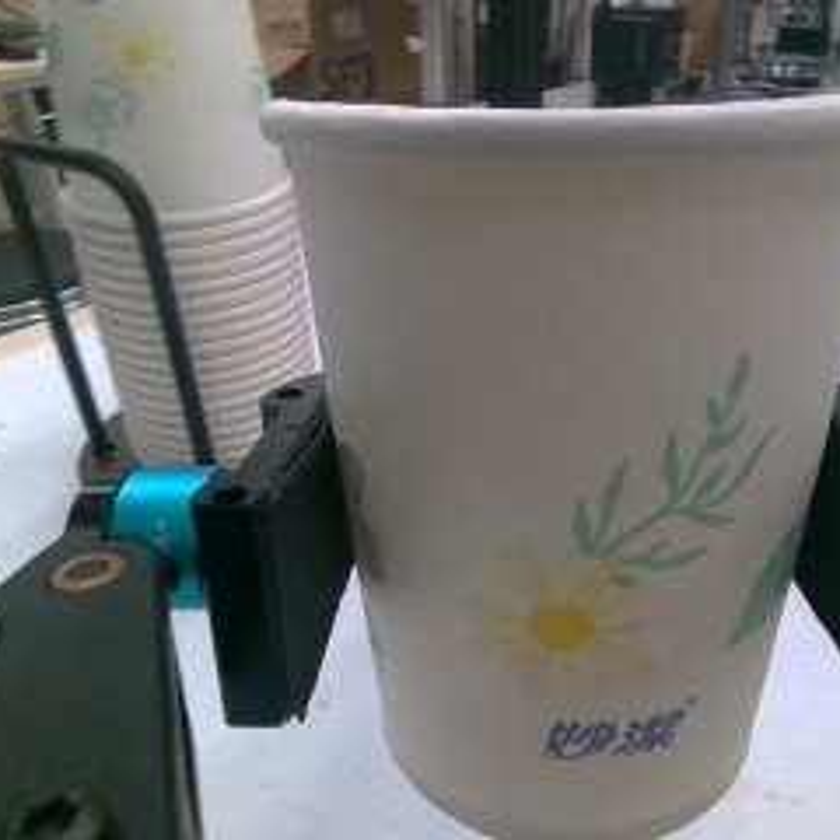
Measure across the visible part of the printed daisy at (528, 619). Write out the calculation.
Actual size ≈ 1.7 cm
Endpoints: (470, 619), (635, 619)
Size in the image = 635 - 470 = 165 px
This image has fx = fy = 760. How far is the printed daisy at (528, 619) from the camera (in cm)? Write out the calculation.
Depth = focal length * actual size / size in the image = 760 * 1.7 / 165 = 7.8 cm
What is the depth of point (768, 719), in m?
0.203
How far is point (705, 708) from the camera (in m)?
0.085
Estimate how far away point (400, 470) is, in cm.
7.4
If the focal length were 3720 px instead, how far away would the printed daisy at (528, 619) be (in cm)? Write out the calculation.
Depth = focal length * actual size / size in the image = 3720 * 1.7 / 165 = 38.3 cm
